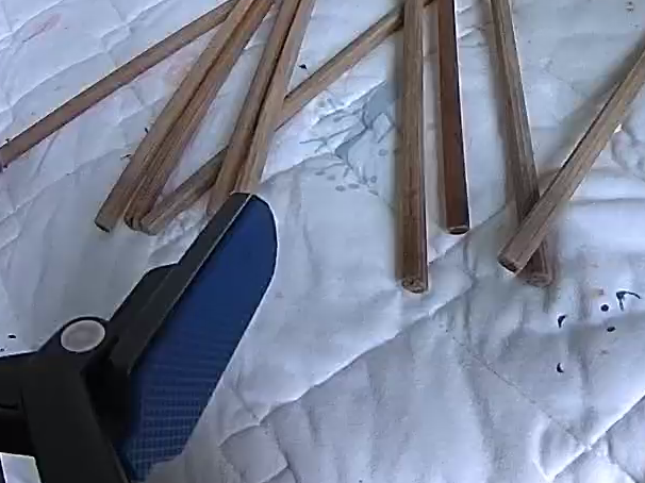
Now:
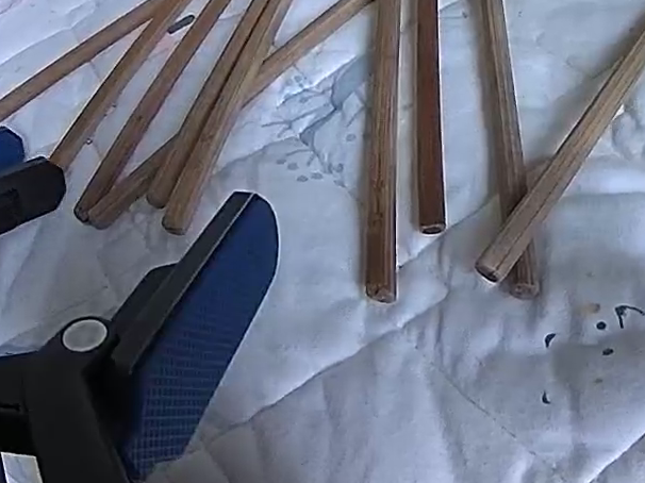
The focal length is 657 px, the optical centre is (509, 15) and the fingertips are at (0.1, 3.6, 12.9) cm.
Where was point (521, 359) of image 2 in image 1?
[538, 337]
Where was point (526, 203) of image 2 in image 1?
[539, 207]
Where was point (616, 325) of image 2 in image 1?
[617, 307]
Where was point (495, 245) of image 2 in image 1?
[514, 242]
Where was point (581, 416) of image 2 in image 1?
[590, 383]
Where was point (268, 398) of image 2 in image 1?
[317, 378]
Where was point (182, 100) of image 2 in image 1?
[223, 120]
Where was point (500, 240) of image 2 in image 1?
[518, 238]
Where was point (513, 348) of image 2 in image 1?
[531, 328]
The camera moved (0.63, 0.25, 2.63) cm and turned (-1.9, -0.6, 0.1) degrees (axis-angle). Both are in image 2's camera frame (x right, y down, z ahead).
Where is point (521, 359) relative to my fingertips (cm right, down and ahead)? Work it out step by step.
Same point in image 1: (538, 337)
Lens distortion: significant, but it mostly cancels in the depth
With the camera's turn undone = (538, 337) rotated by (1.9, 0.6, -0.1) degrees = (545, 311)
Parallax in y = 311 - 359 = -48 px
Pixels from centre = 311 - 15 = 296 px
Depth = (focal length × move down - pixels from centre × move ahead) / parallax = (657 × 0.25 - 296 × 2.63) / (-48) = (164.25 - 778.48) / (-48) = -614.23 / (-48) = 12.8 cm
Right of the camera ≈ 0.3 cm
Down from the camera ≈ 7.4 cm
From the fingertips = (right, down, depth) - fingertips = (0.3, 7.4, 12.8) - (0.1, 3.6, 12.9) = (0.2, 3.8, -0.1) cm
Between the fingers? no
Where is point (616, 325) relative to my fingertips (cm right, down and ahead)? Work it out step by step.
Same point in image 1: (617, 307)
Lens distortion: significant, but it mostly cancels in the depth
With the camera's turn undone = (617, 307) rotated by (1.9, 0.6, -0.1) degrees = (623, 282)
Parallax in y = 282 - 325 = -43 px
Pixels from centre = 282 - 15 = 267 px
Depth = (focal length × move down - pixels from centre × move ahead) / parallax = (657 × 0.25 - 267 × 2.63) / (-43) = (164.25 - 702.21) / (-43) = -537.96 / (-43) = 12.5 cm
Right of the camera ≈ 2.2 cm
Down from the camera ≈ 6.5 cm
From the fingertips = (right, down, depth) - fingertips = (2.2, 6.5, 12.5) - (0.1, 3.6, 12.9) = (2.1, 2.9, -0.4) cm
Between the fingers? no
